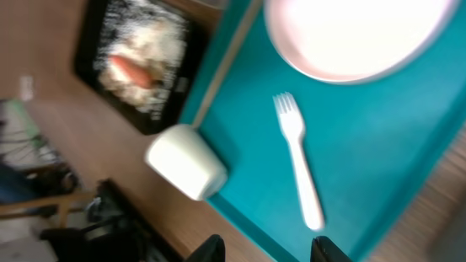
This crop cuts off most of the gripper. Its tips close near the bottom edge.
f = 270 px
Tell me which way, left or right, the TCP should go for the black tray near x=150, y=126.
left

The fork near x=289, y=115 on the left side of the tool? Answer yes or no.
no

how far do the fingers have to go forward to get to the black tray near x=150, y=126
32.0cm

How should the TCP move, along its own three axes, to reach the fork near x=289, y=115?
right: 2.5cm / down: 2.7cm / forward: 23.8cm

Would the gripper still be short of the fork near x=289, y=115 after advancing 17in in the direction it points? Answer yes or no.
no

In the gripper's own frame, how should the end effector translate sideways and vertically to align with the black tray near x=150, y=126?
left: 18.0cm / down: 7.0cm

